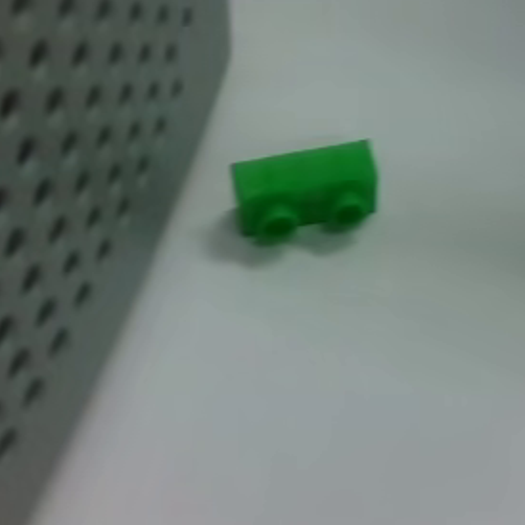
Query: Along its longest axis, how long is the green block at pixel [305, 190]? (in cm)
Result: 3.1 cm or so.
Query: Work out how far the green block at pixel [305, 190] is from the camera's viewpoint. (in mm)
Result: The depth is 252 mm.
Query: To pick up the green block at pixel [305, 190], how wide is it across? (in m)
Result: Something like 0.018 m.
